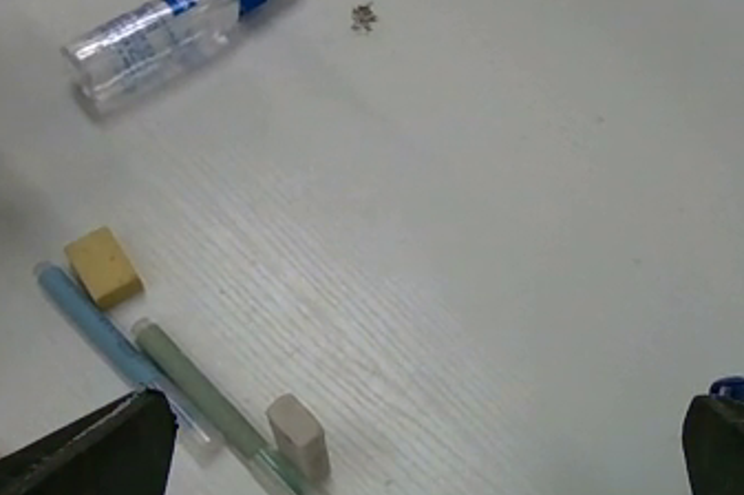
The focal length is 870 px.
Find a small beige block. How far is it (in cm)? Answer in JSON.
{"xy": [100, 261], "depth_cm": 38.6}
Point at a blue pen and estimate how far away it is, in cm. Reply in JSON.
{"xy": [129, 361], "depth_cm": 36.9}
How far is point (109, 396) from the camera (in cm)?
36.9
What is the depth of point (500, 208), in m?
0.424
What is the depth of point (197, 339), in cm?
38.4
